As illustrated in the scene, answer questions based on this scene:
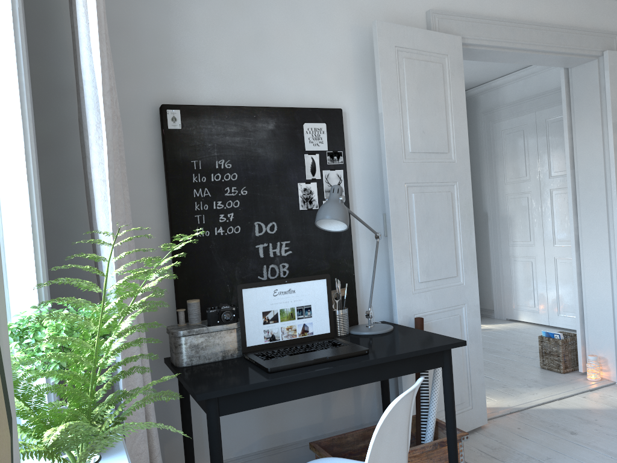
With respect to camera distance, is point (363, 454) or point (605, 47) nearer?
point (363, 454)

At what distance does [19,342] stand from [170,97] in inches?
59.0

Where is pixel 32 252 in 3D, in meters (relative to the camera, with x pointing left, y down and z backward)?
(0.77, 0.03, -1.49)

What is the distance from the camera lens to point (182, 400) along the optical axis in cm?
234

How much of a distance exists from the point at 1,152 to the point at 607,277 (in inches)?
152

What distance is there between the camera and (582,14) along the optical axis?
12.2 ft

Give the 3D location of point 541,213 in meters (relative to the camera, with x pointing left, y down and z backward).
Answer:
(-2.52, -0.30, -5.76)

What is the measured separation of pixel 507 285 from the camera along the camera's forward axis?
6.30m

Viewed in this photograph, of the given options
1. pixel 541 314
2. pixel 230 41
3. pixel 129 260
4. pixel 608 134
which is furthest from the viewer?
pixel 541 314

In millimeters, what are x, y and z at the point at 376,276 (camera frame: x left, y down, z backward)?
(-384, 197, -3002)

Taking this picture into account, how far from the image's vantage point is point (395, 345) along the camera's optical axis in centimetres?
228

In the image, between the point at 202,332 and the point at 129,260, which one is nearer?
the point at 129,260

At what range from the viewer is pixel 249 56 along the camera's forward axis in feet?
8.85

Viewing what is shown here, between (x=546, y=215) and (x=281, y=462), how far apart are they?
4.24m

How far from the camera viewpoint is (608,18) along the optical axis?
12.5ft

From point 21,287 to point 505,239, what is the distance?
5.70 metres

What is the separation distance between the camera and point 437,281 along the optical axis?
9.94 feet

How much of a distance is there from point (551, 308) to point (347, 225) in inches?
168

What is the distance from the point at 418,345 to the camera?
2.27 meters

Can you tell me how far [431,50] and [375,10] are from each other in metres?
0.38

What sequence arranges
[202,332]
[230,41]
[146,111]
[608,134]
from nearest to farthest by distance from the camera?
[202,332] < [146,111] < [230,41] < [608,134]

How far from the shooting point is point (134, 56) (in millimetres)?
2466
